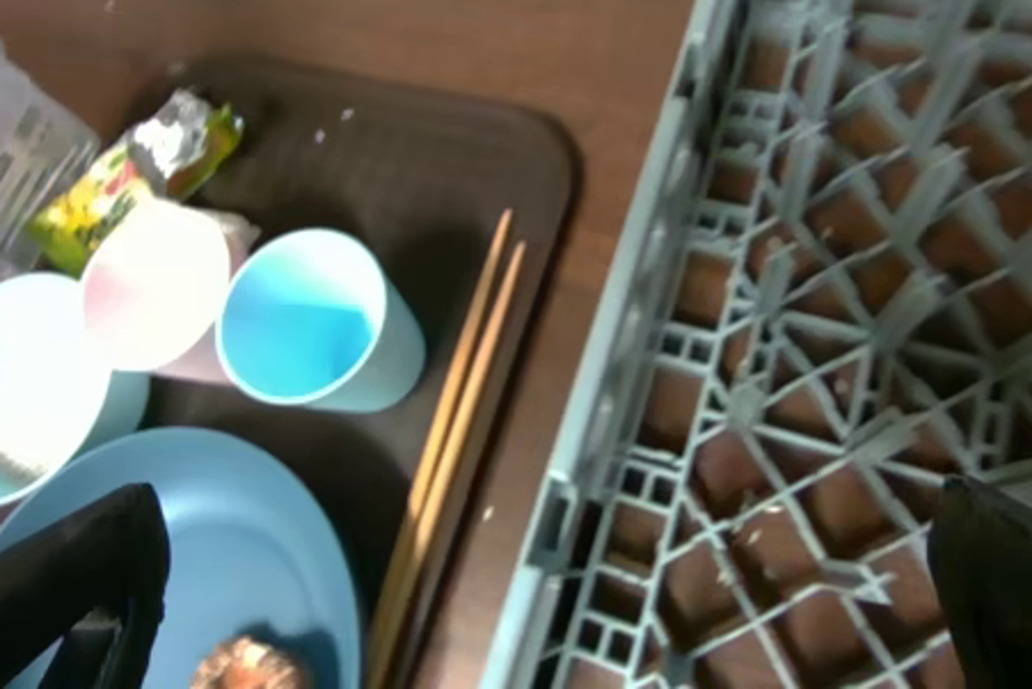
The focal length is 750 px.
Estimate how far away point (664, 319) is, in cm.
35.6
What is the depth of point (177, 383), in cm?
40.6
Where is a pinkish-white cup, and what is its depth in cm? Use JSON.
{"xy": [165, 262], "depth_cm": 34.6}
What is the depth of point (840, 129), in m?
0.390
